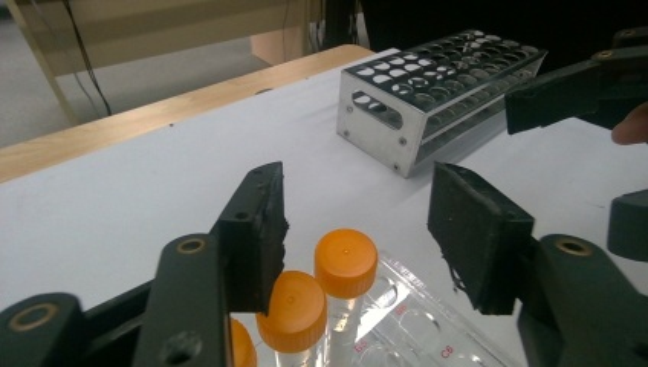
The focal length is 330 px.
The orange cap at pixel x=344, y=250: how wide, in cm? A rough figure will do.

2 centimetres

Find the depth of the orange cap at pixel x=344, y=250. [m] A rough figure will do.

0.11 metres

